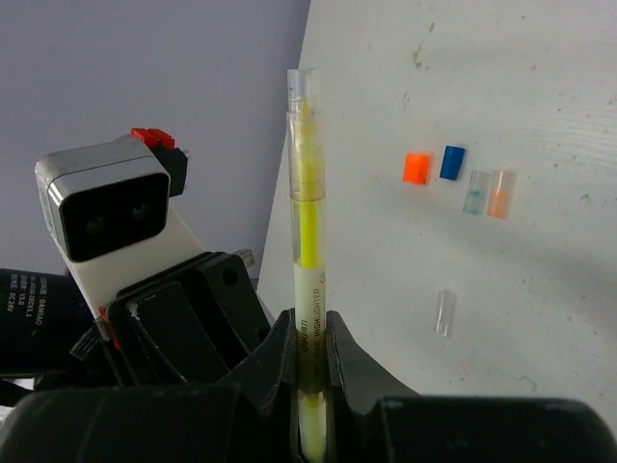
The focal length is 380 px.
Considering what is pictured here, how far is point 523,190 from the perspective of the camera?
303 millimetres

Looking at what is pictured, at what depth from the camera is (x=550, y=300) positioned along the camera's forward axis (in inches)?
11.11

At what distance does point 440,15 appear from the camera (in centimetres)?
38.4

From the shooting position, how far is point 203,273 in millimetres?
166

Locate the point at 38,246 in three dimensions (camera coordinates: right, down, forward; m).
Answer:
(-0.458, 0.015, 0.616)

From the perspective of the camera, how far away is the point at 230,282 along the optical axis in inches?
6.93

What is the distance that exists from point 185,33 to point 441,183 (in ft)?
1.56

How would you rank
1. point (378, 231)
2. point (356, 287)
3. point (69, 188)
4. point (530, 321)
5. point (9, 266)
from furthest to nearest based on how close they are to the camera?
point (9, 266) → point (356, 287) → point (378, 231) → point (530, 321) → point (69, 188)

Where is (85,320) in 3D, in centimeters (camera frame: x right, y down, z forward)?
(-12.6, 4.5, 20.5)

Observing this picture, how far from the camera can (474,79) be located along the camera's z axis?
0.34 m

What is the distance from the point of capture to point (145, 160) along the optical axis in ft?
0.49

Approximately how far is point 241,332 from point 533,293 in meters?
0.24

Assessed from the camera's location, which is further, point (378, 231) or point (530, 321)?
point (378, 231)

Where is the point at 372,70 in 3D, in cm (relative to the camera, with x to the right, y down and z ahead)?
(7.1, -21.1, 47.8)

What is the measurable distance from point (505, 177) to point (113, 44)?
0.57 metres

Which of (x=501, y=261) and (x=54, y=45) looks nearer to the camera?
(x=501, y=261)

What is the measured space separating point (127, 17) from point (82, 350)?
0.54 meters

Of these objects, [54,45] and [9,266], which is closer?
[54,45]

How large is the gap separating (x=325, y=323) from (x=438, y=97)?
1.110ft

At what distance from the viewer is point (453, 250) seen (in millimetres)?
362

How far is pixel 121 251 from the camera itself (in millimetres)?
165

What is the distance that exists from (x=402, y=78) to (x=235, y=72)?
337 millimetres

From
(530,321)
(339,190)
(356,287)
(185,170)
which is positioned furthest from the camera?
(339,190)
